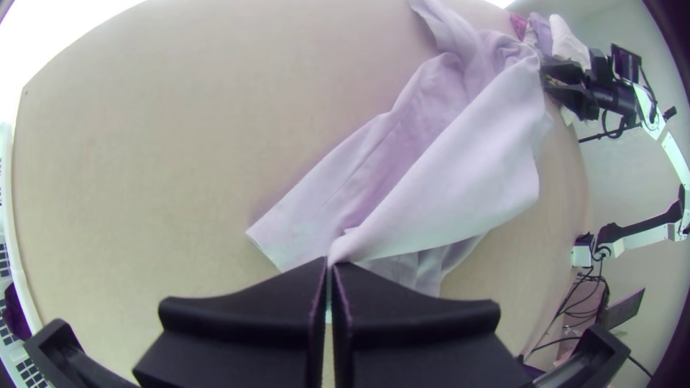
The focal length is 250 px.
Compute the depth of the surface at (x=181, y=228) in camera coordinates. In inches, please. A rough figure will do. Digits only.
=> 7
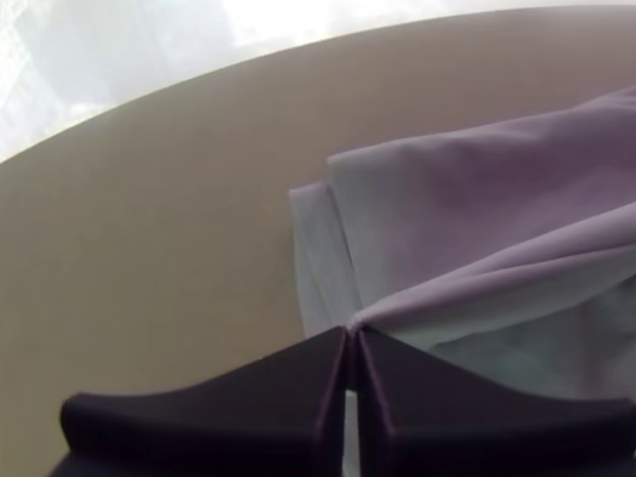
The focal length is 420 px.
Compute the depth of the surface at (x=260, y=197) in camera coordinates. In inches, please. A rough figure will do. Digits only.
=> 9
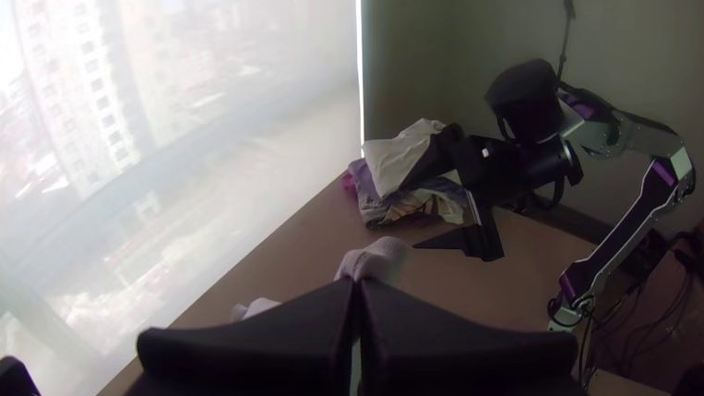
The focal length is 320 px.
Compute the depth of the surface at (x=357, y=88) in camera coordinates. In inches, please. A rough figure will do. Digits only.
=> 47
